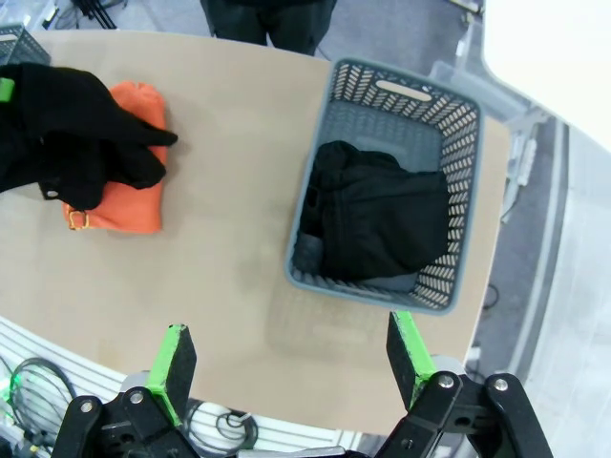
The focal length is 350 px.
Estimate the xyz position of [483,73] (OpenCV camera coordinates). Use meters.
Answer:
(0.906, -0.833, 1.465)

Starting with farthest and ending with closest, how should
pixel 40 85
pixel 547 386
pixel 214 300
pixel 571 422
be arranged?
1. pixel 547 386
2. pixel 571 422
3. pixel 214 300
4. pixel 40 85

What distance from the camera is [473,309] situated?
53.8 cm

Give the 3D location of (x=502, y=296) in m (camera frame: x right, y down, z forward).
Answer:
(0.949, 0.281, 1.469)

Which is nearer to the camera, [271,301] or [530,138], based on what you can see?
[271,301]

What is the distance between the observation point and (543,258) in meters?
1.469

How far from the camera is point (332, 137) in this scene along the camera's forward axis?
527 mm

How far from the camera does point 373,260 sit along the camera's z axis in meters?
0.435

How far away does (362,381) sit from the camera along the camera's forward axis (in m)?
0.527

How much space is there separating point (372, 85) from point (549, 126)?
5.505 ft

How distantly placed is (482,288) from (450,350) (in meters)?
0.120

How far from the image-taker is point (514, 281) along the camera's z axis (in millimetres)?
1474

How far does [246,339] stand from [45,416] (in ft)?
2.132

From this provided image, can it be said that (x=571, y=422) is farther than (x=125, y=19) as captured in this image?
No

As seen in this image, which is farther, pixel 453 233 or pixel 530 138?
pixel 530 138

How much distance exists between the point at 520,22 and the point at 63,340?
3.786 ft

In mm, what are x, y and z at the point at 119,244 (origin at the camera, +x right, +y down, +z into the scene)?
(-298, 11, 506)

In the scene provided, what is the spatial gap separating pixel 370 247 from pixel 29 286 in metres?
0.599

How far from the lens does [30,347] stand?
620 mm

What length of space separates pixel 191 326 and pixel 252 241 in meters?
0.165

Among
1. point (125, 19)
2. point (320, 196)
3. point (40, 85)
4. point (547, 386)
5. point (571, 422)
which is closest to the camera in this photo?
point (40, 85)

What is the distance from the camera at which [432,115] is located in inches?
19.70

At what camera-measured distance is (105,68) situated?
0.507m
